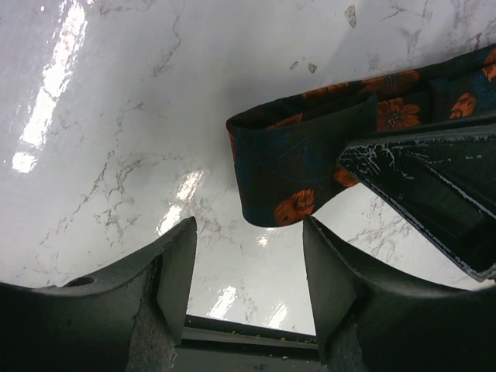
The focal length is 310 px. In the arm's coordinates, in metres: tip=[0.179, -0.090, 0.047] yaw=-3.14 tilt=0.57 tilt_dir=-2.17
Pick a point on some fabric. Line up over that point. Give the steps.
Fabric: at (288, 139)
Where the gripper would land: (241, 213)
Error right in the image ≈ 0.018 m
Error up in the image ≈ 0.042 m
Image right, in the arm's axes = (cos(yaw), sin(yaw)) = (cos(-3.14), sin(-3.14)) = (-1.000, -0.002)
Image up, in the arm's axes = (-sin(yaw), cos(yaw)) = (0.002, -1.000)
Move = error right × image right + error up × image up = 0.018 × (-1.000, -0.002) + 0.042 × (0.002, -1.000) = (-0.018, -0.042) m
Target = tip + move = (0.179, -0.090) + (-0.018, -0.042) = (0.161, -0.132) m
Distance to move = √((-0.018)² + (-0.042)²) = 0.046 m
Lined up before the move (within 0.02 m)? 0.046 ≥ 0.02, so no
